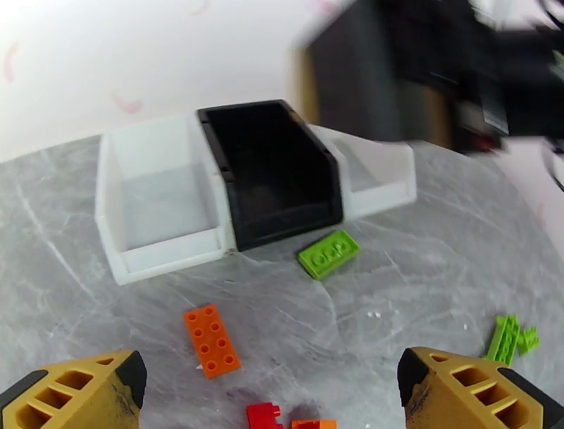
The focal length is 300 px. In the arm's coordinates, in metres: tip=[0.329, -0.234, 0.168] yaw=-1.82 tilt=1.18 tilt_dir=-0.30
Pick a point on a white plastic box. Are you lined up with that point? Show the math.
White plastic box: at (163, 218)
Going straight down, the gripper lands at: (254, 402)
Gap right in the image: about -0.111 m
Gap up in the image: about 0.195 m
Image right, in the arm's axes = (cos(yaw), sin(yaw)) = (cos(-1.82), sin(-1.82)) = (-0.247, -0.969)
Image up, in the arm's axes = (-sin(yaw), cos(yaw)) = (0.969, -0.247)
Move = gap right * image right + gap up * image up = -0.111 * (-0.247, -0.969) + 0.195 * (0.969, -0.247) = (0.216, 0.059) m
Goal = tip + move = (0.329, -0.234) + (0.216, 0.059) = (0.545, -0.175) m
Distance to move = sqrt(0.216^2 + 0.059^2) = 0.224 m
Lined up (within 0.02 m)? 0.224 >= 0.02, so no
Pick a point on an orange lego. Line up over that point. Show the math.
Orange lego: at (218, 358)
Going straight down, the gripper lands at: (254, 402)
Gap right in the image: about -0.031 m
Gap up in the image: about 0.040 m
Image right, in the arm's axes = (cos(yaw), sin(yaw)) = (cos(-1.82), sin(-1.82)) = (-0.247, -0.969)
Image up, in the arm's axes = (-sin(yaw), cos(yaw)) = (0.969, -0.247)
Move = gap right * image right + gap up * image up = -0.031 * (-0.247, -0.969) + 0.040 * (0.969, -0.247) = (0.046, 0.020) m
Goal = tip + move = (0.329, -0.234) + (0.046, 0.020) = (0.375, -0.214) m
Distance to move = sqrt(0.046^2 + 0.020^2) = 0.050 m
Lined up before moving (within 0.02 m)? 0.050 >= 0.02, so no
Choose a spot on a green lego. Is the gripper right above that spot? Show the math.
Green lego: at (323, 257)
Going straight down, the gripper lands at: (254, 402)
Gap right in the image: about 0.069 m
Gap up in the image: about 0.148 m
Image right, in the arm's axes = (cos(yaw), sin(yaw)) = (cos(-1.82), sin(-1.82)) = (-0.247, -0.969)
Image up, in the arm's axes = (-sin(yaw), cos(yaw)) = (0.969, -0.247)
Move = gap right * image right + gap up * image up = 0.069 * (-0.247, -0.969) + 0.148 * (0.969, -0.247) = (0.126, -0.103) m
Goal = tip + move = (0.329, -0.234) + (0.126, -0.103) = (0.455, -0.337) m
Distance to move = sqrt(0.126^2 + (-0.103)^2) = 0.163 m
Lined up (within 0.02 m)? 0.163 >= 0.02, so no
